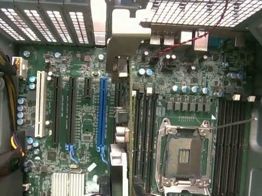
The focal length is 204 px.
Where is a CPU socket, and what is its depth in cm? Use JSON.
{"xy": [183, 156], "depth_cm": 28.0}
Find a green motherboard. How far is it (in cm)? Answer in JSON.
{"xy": [78, 123], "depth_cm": 27.7}
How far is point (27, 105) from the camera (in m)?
0.27
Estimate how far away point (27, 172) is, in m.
0.28
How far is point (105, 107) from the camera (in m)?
0.27
